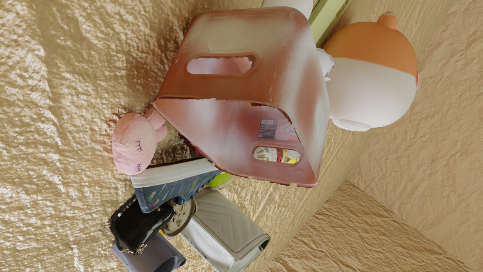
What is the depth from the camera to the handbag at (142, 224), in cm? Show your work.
Opposite edges: (163, 203), (120, 250)
Actual span parallel to the image plane: about 11.5 cm
Span in the image = sqrt((163 - 120)^2 + (250 - 203)^2) = 64 px
Focal length: about 350 px
Distance = focal length * actual span / span in the image = 350 * 11.5 / 64 = 62.9 cm
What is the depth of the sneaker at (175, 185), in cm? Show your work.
Opposite edges: (135, 194), (221, 171)
Actual span parallel to the image plane: about 16.5 cm
Span in the image = sqrt((221 - 135)^2 + (194 - 171)^2) = 89 px
Distance = focal length * actual span / span in the image = 350 * 16.5 / 89 = 64.9 cm
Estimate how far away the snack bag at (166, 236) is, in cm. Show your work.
Opposite edges: (158, 231), (174, 239)
Actual span parallel to the image plane: about 4.4 cm
Span in the image = sqrt((174 - 158)^2 + (239 - 231)^2) = 18 px
Distance = focal length * actual span / span in the image = 350 * 4.4 / 18 = 85.6 cm
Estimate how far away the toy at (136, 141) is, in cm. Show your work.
Opposite edges: (133, 112), (133, 175)
Actual span parallel to the image plane: about 9.2 cm
Span in the image = 175 - 112 = 63 px
Distance = focal length * actual span / span in the image = 350 * 9.2 / 63 = 51.1 cm
